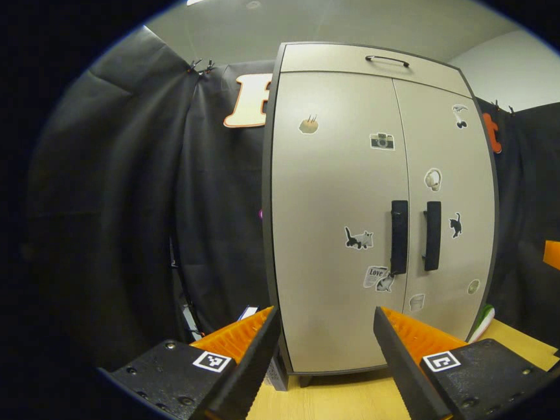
| pixel (460, 100) camera depth | 11.2 inches |
| proximity winner pixel (236, 208) vs pixel (374, 129) | pixel (374, 129) |
| pixel (463, 309) camera distance | 10.5 inches |
